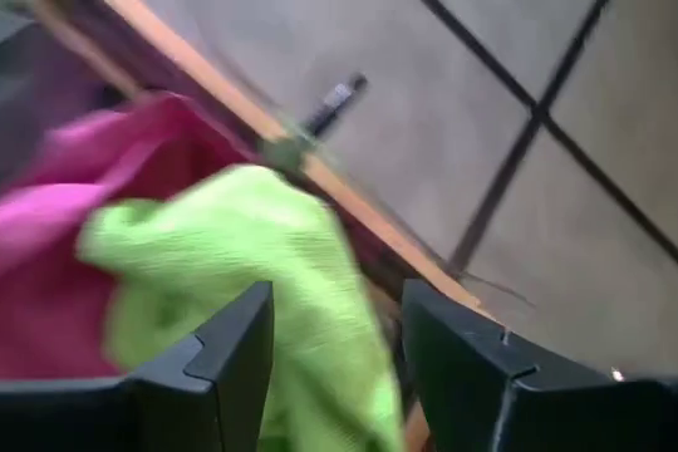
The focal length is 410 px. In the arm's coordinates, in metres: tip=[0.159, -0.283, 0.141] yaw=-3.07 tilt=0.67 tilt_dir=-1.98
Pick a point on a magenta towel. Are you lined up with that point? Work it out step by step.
Magenta towel: at (0, 300)
Going straight down, the gripper lands at: (236, 309)
Error right in the picture ≈ -0.110 m
Error up in the picture ≈ 0.001 m
Picture right, in the arm's axes = (cos(yaw), sin(yaw)) = (cos(-3.07), sin(-3.07)) = (-0.997, -0.072)
Picture up, in the arm's axes = (-sin(yaw), cos(yaw)) = (0.072, -0.997)
Move = error right * picture right + error up * picture up = -0.110 * (-0.997, -0.072) + 0.001 * (0.072, -0.997) = (0.110, 0.007) m
Goal = tip + move = (0.159, -0.283) + (0.110, 0.007) = (0.269, -0.276) m
Length of the move = sqrt(0.110^2 + 0.007^2) = 0.110 m
Lined up (within 0.02 m)? 0.110 >= 0.02, so no
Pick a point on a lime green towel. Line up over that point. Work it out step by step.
Lime green towel: at (242, 231)
Going straight down, the gripper lands at: (236, 309)
Error right in the picture ≈ -0.014 m
Error up in the picture ≈ 0.030 m
Picture right, in the arm's axes = (cos(yaw), sin(yaw)) = (cos(-3.07), sin(-3.07)) = (-0.997, -0.072)
Picture up, in the arm's axes = (-sin(yaw), cos(yaw)) = (0.072, -0.997)
Move = error right * picture right + error up * picture up = -0.014 * (-0.997, -0.072) + 0.030 * (0.072, -0.997) = (0.016, -0.029) m
Goal = tip + move = (0.159, -0.283) + (0.016, -0.029) = (0.175, -0.312) m
Length of the move = sqrt(0.016^2 + (-0.029)^2) = 0.033 m
Already lined up (within 0.02 m)? 0.033 >= 0.02, so no
